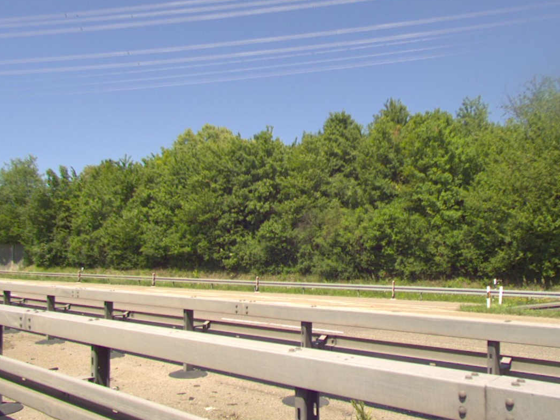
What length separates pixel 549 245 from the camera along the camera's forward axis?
30443mm

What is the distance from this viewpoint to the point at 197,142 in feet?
219

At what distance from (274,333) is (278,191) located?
105ft

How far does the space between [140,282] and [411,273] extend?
71.3ft

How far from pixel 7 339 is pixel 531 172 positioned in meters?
28.3

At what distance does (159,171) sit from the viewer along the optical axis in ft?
176

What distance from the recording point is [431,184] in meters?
35.4

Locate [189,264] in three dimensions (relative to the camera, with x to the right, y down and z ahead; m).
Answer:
(-8.10, 4.79, 47.57)

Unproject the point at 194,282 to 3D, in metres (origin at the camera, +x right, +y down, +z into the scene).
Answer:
(-6.51, 5.34, 40.15)

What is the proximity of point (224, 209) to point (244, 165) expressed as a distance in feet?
13.2

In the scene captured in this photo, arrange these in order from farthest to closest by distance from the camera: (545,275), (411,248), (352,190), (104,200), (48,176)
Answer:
(48,176) > (104,200) > (352,190) > (411,248) > (545,275)

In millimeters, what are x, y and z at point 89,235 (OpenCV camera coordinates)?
(-19627, 2540, 55404)

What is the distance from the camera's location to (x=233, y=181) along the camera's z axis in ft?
146

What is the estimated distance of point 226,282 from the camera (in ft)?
125

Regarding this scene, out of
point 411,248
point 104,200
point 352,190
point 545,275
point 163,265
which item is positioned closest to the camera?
point 545,275

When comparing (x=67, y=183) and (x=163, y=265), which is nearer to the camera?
(x=163, y=265)

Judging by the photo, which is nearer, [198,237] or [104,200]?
[198,237]

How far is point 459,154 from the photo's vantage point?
35811mm

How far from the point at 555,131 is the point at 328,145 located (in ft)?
58.1

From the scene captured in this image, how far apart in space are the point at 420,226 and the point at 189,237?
20.9 metres

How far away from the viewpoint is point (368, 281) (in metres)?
37.1

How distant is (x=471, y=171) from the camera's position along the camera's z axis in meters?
36.5

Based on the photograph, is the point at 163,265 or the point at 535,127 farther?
the point at 163,265
